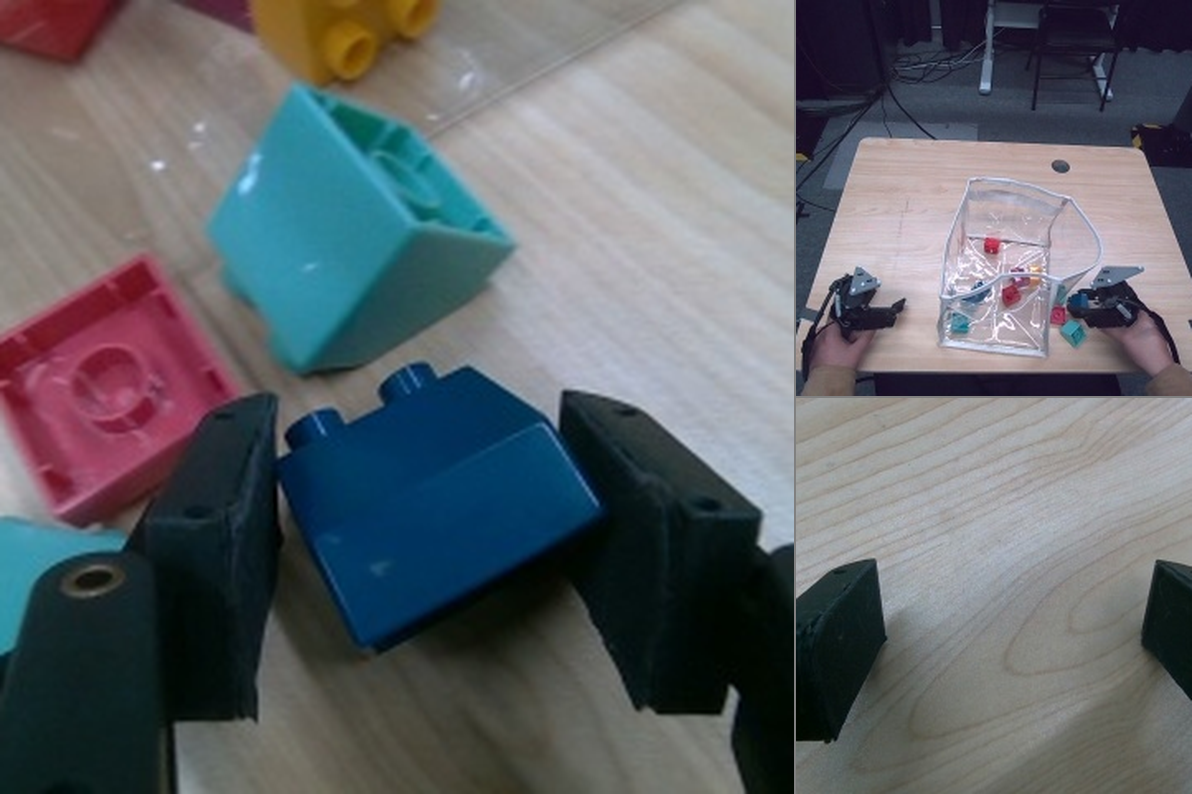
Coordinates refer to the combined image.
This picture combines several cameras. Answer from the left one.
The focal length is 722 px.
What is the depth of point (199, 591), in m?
0.068
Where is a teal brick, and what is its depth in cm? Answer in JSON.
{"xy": [359, 232], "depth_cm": 9.9}
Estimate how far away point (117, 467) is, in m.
0.104
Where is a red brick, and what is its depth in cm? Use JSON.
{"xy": [104, 389], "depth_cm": 11.3}
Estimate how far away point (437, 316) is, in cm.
12.0
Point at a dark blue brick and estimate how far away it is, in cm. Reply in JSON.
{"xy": [434, 514], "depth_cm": 7.7}
